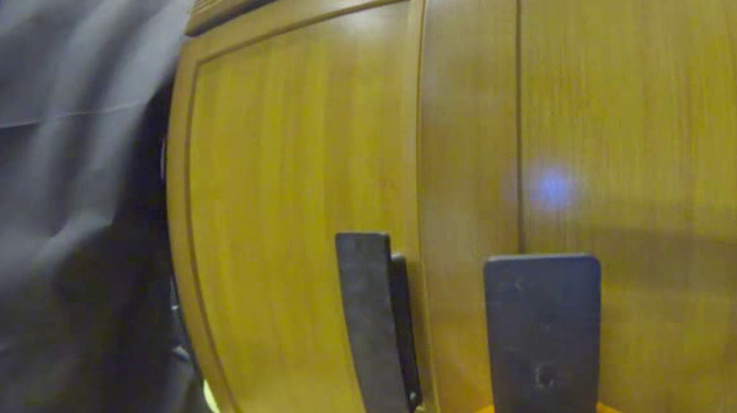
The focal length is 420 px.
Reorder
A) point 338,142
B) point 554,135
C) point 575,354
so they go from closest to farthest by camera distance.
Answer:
point 575,354 < point 554,135 < point 338,142

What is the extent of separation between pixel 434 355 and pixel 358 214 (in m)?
0.066

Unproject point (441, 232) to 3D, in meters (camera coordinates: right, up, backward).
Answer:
(0.024, -0.010, -0.135)

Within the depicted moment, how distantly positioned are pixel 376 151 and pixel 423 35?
0.166ft

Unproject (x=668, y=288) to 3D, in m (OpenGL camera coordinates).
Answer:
(0.094, -0.030, -0.103)

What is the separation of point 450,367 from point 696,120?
0.128 m

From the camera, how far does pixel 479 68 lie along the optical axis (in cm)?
12.8

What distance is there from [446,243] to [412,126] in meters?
0.048

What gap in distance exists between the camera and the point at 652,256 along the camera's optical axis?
105mm

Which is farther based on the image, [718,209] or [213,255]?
[213,255]

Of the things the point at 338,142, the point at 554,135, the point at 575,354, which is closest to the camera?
the point at 575,354

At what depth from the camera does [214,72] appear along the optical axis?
20.1cm

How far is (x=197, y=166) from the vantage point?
21.0cm

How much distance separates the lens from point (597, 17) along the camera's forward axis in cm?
10.9

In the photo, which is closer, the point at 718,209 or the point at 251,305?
the point at 718,209

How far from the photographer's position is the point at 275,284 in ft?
0.622

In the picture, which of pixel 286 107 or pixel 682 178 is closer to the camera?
pixel 682 178

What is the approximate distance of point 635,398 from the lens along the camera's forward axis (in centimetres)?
10.9

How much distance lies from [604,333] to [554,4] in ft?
0.431

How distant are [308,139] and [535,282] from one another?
0.381 feet

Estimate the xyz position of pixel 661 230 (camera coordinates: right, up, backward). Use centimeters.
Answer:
(9.0, -0.8, -10.3)

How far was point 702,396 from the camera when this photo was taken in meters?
0.096

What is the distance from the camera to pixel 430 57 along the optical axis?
0.135 meters
